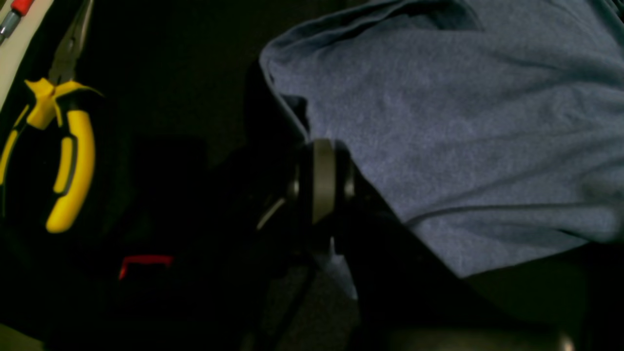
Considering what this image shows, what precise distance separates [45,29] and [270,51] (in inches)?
5.91

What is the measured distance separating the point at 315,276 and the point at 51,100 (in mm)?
196

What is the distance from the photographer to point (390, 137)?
18.7 centimetres

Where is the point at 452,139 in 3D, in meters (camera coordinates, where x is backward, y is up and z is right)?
(-0.192, 0.028, 0.098)

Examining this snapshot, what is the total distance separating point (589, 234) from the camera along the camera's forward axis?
190 millimetres

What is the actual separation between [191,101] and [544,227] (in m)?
0.268

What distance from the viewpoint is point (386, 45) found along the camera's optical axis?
0.642ft

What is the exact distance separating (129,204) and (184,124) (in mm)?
63

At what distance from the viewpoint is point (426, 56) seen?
0.645 ft

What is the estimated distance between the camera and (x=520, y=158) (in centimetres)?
19.2

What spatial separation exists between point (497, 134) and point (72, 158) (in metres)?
0.284

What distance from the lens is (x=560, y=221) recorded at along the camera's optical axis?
0.187 m

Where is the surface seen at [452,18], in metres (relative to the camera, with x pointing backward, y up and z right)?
(-0.210, 0.128, 0.108)

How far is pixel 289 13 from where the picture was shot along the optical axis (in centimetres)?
20.9

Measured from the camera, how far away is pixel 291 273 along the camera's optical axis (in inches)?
6.71

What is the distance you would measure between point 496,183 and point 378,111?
9.9 centimetres

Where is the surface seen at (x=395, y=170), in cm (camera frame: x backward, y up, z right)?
(-18.2, 0.5, 5.4)

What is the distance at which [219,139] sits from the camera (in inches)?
7.23
